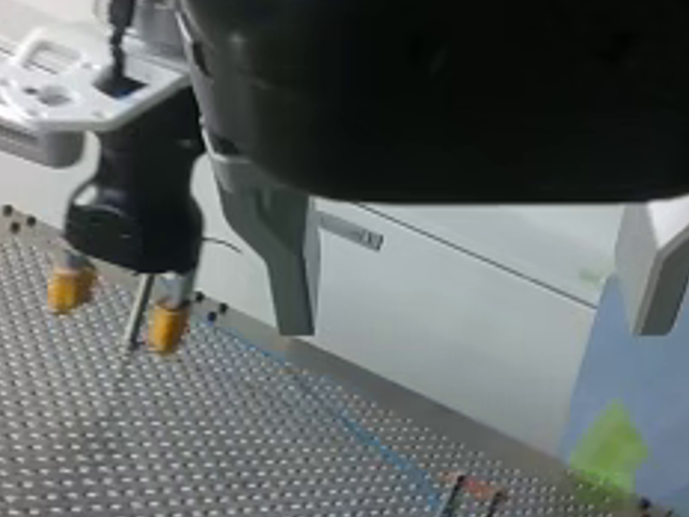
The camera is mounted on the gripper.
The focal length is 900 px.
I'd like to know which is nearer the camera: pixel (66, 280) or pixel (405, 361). pixel (66, 280)
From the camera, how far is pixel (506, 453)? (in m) about 0.919 metres
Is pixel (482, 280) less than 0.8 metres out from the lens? no
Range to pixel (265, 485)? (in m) about 0.743 metres
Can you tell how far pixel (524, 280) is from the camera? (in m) about 1.366 metres
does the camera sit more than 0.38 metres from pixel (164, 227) yes
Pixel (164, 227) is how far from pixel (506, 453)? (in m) about 0.548 metres
